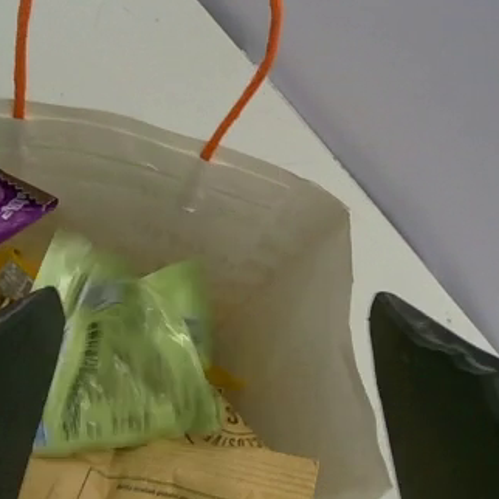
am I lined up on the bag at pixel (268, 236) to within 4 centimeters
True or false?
False.
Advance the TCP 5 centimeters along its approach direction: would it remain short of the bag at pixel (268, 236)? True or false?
True.
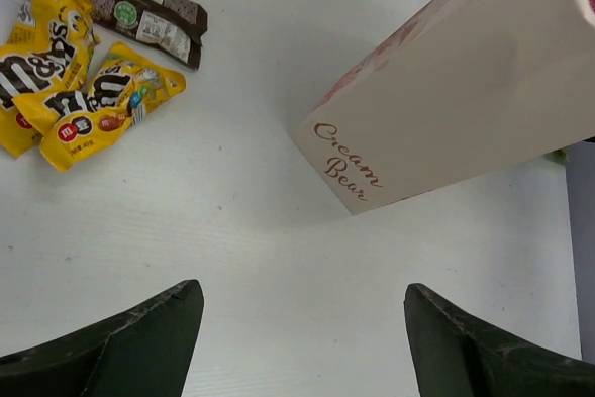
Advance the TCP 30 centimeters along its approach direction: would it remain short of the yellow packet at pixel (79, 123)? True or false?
False.
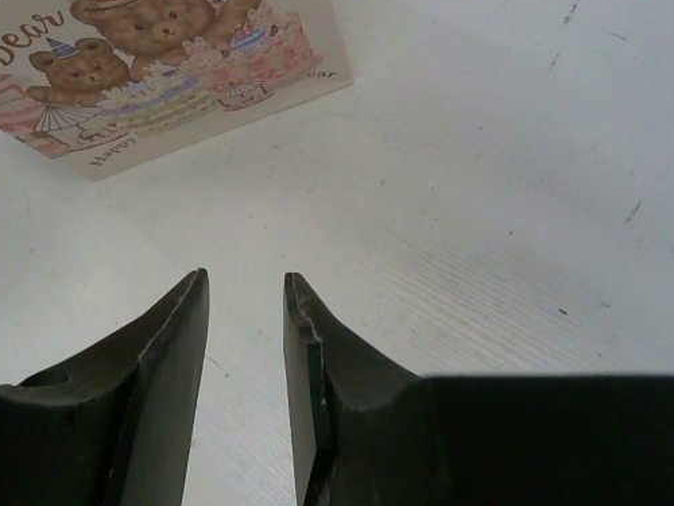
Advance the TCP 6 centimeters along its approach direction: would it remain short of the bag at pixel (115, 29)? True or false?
True.
